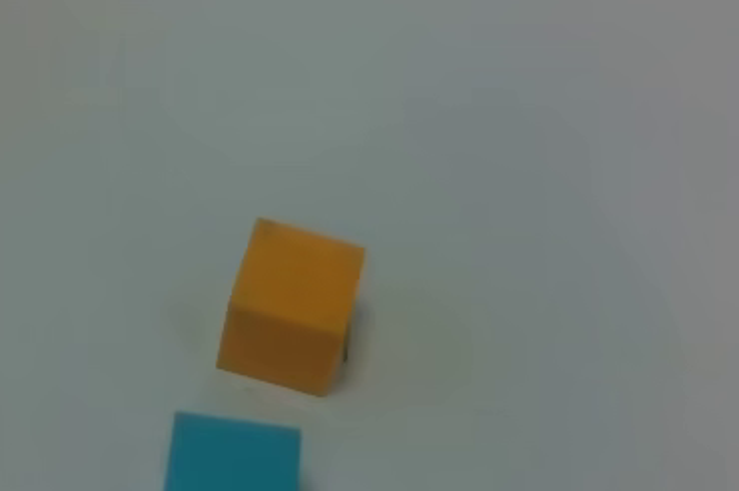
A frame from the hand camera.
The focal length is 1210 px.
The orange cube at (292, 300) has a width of 39 mm.
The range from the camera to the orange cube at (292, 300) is 402 mm.
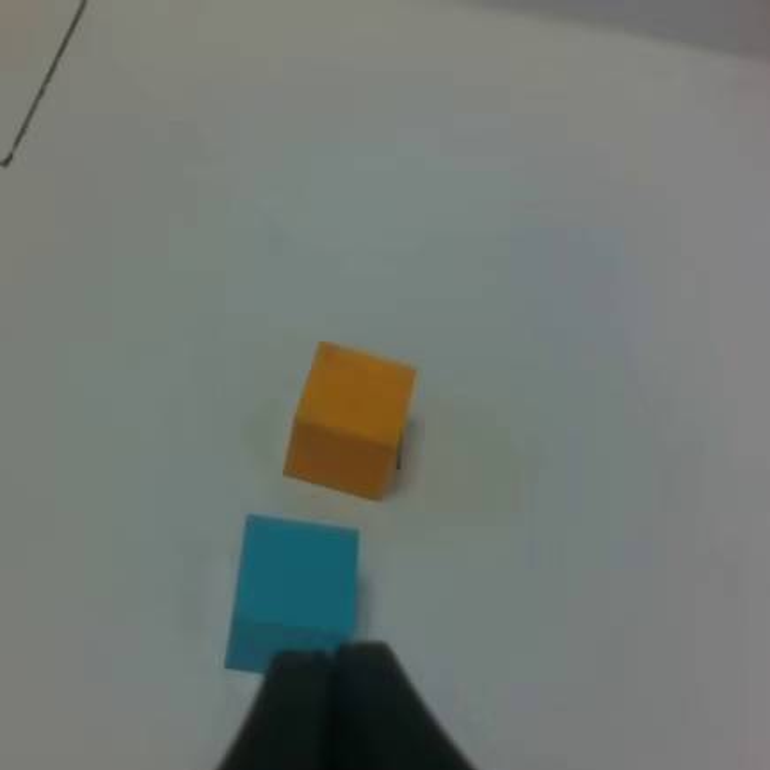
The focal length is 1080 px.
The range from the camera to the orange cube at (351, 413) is 403 mm.
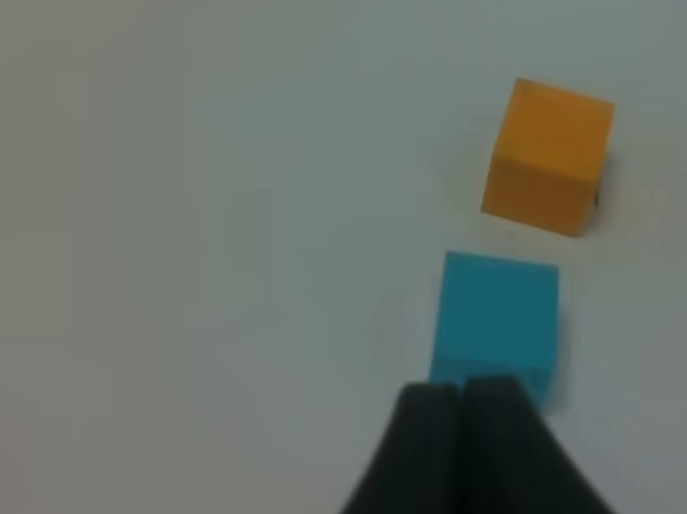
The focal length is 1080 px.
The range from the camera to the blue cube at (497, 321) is 357 mm.
